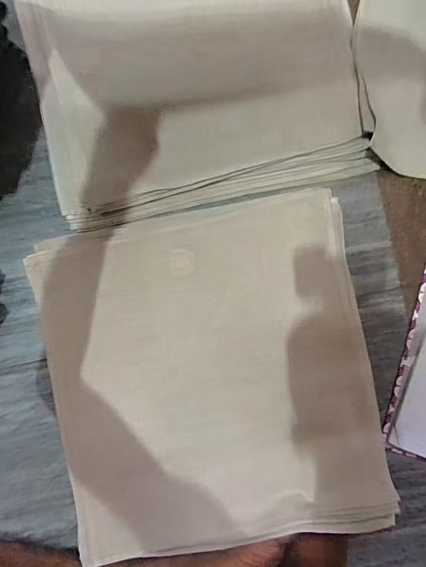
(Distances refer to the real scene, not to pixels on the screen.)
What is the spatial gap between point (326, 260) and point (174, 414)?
28.6cm

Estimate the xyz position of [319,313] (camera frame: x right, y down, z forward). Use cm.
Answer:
(13.9, 4.0, 48.1)

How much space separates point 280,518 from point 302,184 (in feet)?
1.445

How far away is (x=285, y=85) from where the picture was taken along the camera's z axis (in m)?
0.520

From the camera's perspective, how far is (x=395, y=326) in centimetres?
51.3

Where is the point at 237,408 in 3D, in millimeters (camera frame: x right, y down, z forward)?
(33, 167, 483)

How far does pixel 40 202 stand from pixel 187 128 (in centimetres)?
23.4

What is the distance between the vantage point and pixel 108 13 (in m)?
0.527

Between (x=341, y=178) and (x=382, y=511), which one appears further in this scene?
(x=341, y=178)

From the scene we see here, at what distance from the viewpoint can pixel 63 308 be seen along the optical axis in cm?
47.2

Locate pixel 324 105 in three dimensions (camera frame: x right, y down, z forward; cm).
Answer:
(15.1, -24.2, 51.5)

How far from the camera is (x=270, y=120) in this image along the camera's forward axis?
0.516 m

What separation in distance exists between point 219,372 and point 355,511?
0.750 ft

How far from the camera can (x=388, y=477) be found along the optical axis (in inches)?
17.51

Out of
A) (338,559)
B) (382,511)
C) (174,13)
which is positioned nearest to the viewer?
(382,511)

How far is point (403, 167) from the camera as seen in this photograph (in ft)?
1.734

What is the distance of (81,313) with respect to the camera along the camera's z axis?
478 millimetres

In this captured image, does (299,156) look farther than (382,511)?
Yes

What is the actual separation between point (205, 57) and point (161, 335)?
0.392m

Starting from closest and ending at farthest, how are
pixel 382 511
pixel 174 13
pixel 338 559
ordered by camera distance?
1. pixel 382 511
2. pixel 338 559
3. pixel 174 13

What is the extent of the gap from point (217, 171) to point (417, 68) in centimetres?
30.0

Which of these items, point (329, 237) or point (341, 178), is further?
point (341, 178)

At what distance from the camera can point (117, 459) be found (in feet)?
1.536
